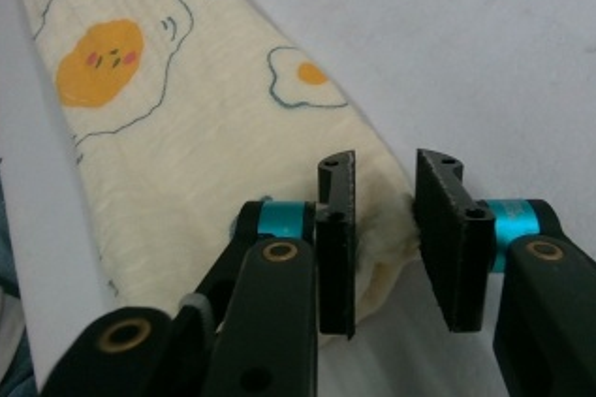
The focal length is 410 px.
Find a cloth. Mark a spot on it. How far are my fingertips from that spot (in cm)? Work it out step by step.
Where the fingertips would meet: pixel (375, 194), depth ~ 11.2 cm
Cloth: pixel (207, 113), depth ~ 13.5 cm
Ahead = object depth - fingertip depth = 13.5 - 11.2 = 2.3 cm
Right of the fingertips ~ -5.4 cm
Down from the fingertips ~ -2.5 cm
Distance = sqrt(ahead**2 + right**2 + down**2) = sqrt(2.3**2 + (-5.4)**2 + (-2.5)**2) = 6.4 cm
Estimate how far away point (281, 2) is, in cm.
16.1
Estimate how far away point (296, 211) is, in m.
0.082
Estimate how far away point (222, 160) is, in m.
0.122
